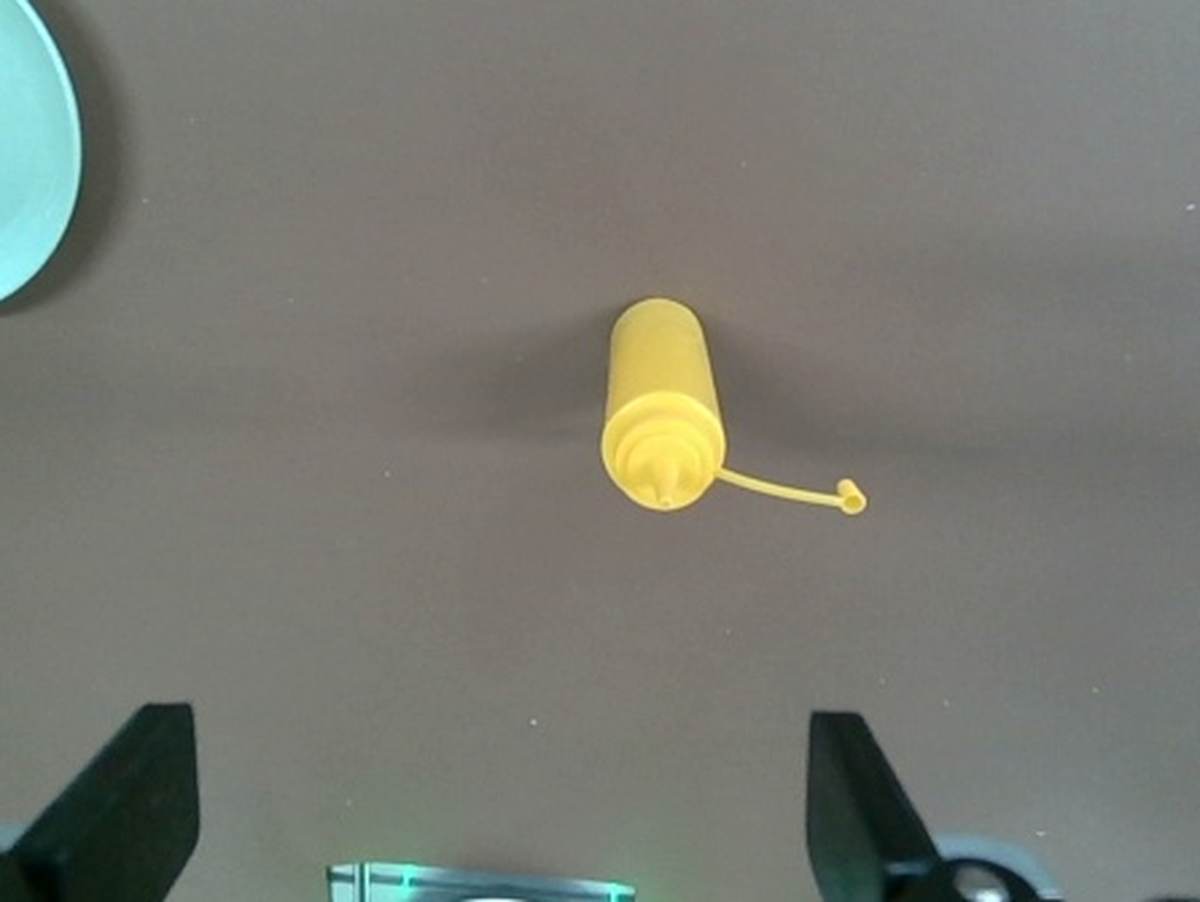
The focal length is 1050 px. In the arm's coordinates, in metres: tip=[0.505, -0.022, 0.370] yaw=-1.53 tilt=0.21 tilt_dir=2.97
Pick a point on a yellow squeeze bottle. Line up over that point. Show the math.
Yellow squeeze bottle: at (665, 445)
Going straight down, the gripper lands at: (582, 239)
Error right in the image ≈ 0.035 m
Error up in the image ≈ -0.047 m
Image right, in the arm's axes = (cos(yaw), sin(yaw)) = (cos(-1.53), sin(-1.53)) = (0.041, -0.999)
Image up, in the arm's axes = (-sin(yaw), cos(yaw)) = (0.999, 0.041)
Move = error right × image right + error up × image up = 0.035 × (0.041, -0.999) + (-0.047) × (0.999, 0.041) = (-0.046, -0.037) m
New position = tip + move = (0.505, -0.022) + (-0.046, -0.037) = (0.459, -0.059) m
Length of the move = √((-0.046)² + (-0.037)²) = 0.059 m
Lined up already (within 0.02 m)? 0.059 ≥ 0.02, so no
